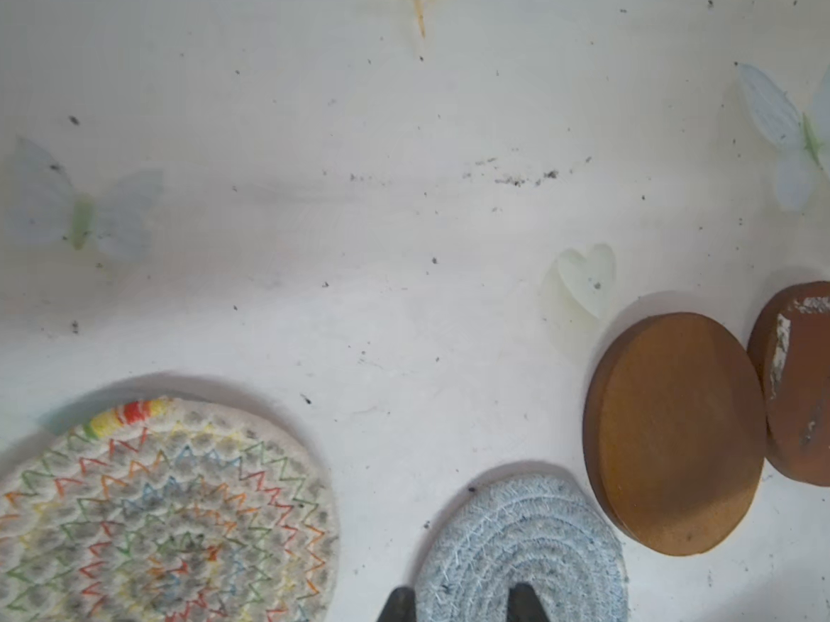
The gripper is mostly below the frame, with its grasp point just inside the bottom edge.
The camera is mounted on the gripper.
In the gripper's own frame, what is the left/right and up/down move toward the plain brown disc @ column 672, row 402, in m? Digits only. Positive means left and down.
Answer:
-0.102, 0.038
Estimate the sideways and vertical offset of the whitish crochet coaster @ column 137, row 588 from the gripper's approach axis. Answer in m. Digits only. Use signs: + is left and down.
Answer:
0.102, 0.045
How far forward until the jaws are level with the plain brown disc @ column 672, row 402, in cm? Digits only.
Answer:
13.1
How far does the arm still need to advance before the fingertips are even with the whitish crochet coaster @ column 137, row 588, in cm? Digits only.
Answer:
4.3
